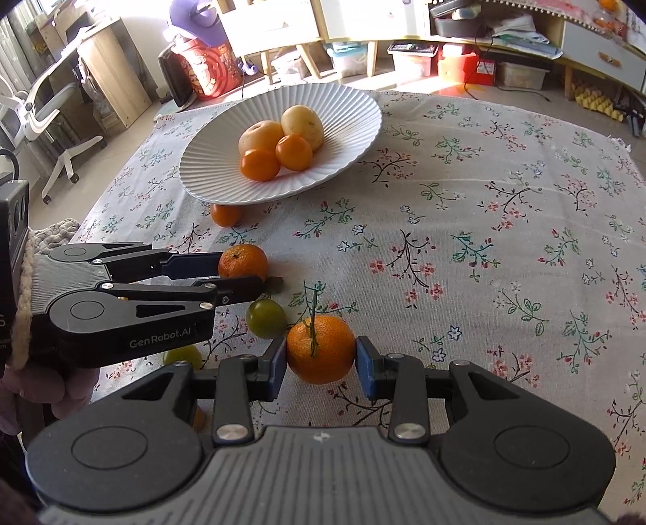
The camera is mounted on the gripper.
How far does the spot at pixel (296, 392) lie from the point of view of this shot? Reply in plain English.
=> The distance between the lens and the spot at pixel (296, 392) is 18 centimeters.
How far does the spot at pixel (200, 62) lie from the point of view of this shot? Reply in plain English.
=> The distance between the lens and the spot at pixel (200, 62) is 105 centimeters.
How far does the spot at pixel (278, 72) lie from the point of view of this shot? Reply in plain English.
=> The distance between the lens and the spot at pixel (278, 72) is 110 centimeters.
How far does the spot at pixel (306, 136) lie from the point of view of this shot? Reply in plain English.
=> The distance between the lens and the spot at pixel (306, 136) is 26 centimeters.
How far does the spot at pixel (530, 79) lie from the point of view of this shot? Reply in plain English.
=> The distance between the lens and the spot at pixel (530, 79) is 78 centimeters.
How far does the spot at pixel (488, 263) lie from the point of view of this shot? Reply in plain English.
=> The distance between the lens and the spot at pixel (488, 263) is 20 centimeters.
